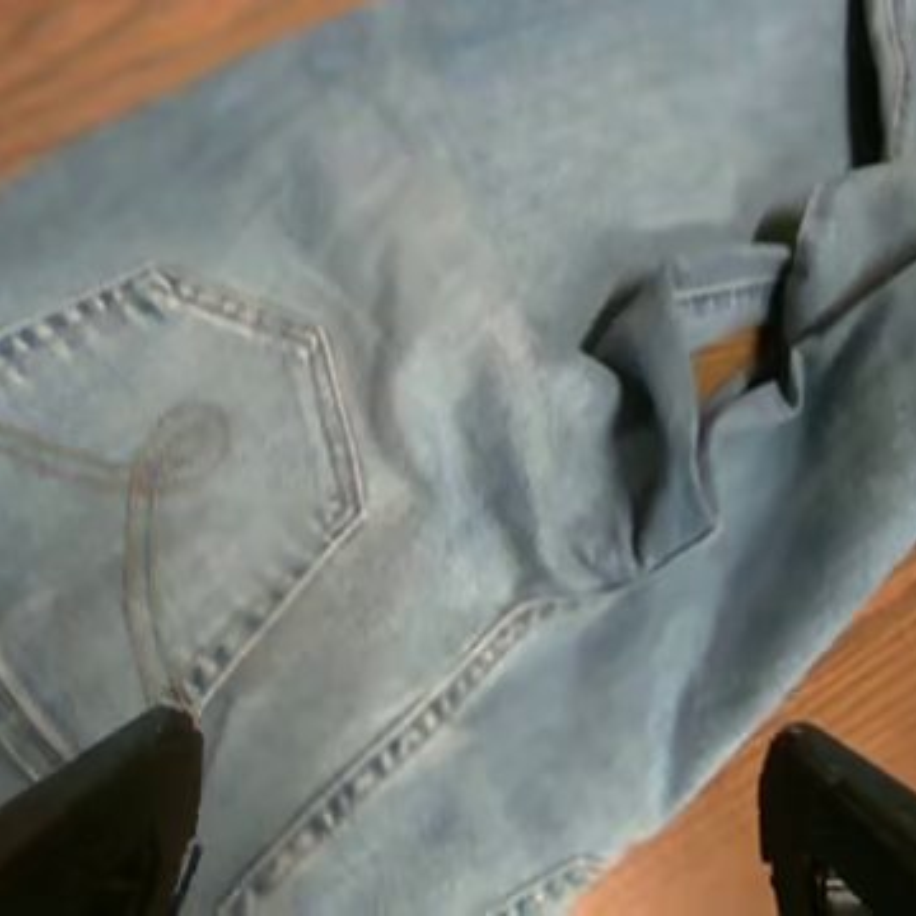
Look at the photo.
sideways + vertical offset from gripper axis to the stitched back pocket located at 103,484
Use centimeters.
You'd move 12.7 cm to the left and 5.3 cm down.

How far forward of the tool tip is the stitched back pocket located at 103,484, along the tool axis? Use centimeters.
That'd be 16.7 cm.

